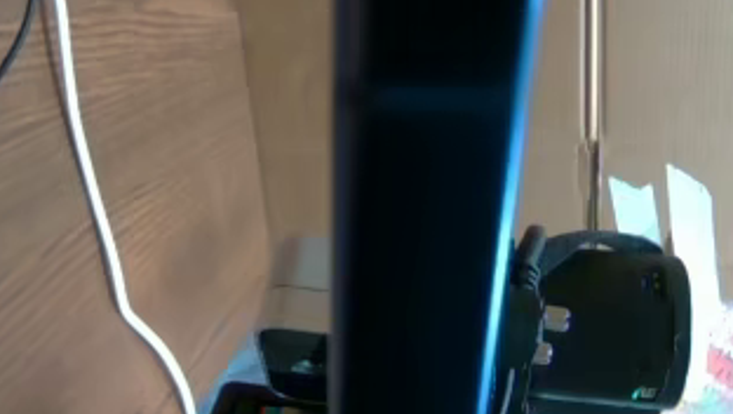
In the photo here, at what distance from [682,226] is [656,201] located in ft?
0.16

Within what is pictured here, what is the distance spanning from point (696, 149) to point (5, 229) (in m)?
0.78

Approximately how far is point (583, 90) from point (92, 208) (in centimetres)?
59.9

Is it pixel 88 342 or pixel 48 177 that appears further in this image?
pixel 88 342

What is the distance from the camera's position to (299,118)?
103.4 centimetres

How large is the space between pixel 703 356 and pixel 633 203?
9.70 inches

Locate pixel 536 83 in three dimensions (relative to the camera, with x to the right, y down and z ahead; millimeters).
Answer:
(211, -153, 950)

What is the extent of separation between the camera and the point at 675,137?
0.94 meters

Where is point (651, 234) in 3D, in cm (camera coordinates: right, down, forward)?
(36.9, 3.5, 99.0)

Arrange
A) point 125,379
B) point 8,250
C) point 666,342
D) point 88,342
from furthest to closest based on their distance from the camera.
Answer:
1. point 125,379
2. point 88,342
3. point 8,250
4. point 666,342

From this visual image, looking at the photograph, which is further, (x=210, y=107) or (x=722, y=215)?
(x=722, y=215)

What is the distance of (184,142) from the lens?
821 millimetres

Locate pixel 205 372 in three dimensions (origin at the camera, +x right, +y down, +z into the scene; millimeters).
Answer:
(-180, 186, 854)

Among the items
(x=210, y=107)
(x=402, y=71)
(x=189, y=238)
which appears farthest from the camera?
(x=210, y=107)

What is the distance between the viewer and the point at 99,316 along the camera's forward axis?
65.1 centimetres

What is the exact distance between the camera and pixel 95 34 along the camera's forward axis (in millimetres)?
654

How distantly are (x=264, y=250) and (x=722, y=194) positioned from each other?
601mm

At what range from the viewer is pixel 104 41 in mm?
666

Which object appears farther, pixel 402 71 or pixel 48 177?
pixel 48 177

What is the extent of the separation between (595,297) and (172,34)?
0.64 m

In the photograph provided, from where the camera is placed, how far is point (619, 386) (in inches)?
10.32

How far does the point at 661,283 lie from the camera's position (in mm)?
260

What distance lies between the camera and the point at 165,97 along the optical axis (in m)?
0.78
